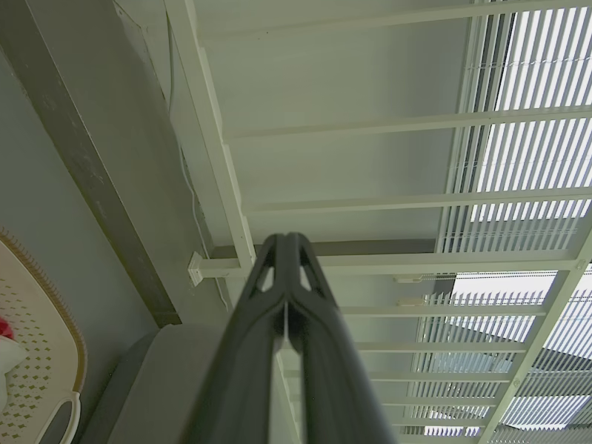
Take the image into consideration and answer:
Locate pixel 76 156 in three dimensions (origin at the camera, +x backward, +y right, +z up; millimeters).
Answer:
(-643, -406, 123)

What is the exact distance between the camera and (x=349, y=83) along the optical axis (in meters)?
0.920

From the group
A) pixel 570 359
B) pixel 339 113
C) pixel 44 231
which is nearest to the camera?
pixel 44 231

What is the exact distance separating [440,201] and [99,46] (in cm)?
90.5

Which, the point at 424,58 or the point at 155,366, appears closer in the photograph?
the point at 155,366

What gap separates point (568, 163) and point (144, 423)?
3.750 feet

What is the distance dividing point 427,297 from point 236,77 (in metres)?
0.926

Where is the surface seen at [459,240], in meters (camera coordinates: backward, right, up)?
(-1.139, 0.499, -0.057)

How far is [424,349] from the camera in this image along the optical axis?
1299mm

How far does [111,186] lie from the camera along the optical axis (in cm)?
68.5

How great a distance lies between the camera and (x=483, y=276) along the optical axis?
1170 millimetres

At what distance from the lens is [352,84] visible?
0.920 meters

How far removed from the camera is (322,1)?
0.808 m

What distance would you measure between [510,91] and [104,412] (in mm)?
1100

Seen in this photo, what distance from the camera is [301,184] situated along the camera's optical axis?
1.108 metres

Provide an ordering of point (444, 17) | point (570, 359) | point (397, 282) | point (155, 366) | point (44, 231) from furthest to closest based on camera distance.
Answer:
point (570, 359)
point (397, 282)
point (444, 17)
point (155, 366)
point (44, 231)

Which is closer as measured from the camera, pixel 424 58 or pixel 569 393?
pixel 424 58

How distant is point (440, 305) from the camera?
1236mm

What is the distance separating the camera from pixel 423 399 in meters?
1.451

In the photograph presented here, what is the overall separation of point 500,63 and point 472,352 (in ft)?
3.197

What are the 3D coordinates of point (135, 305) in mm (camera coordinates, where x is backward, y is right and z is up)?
(-857, -392, -205)

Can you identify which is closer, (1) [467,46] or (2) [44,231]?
(2) [44,231]

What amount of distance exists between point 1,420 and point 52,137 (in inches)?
17.91
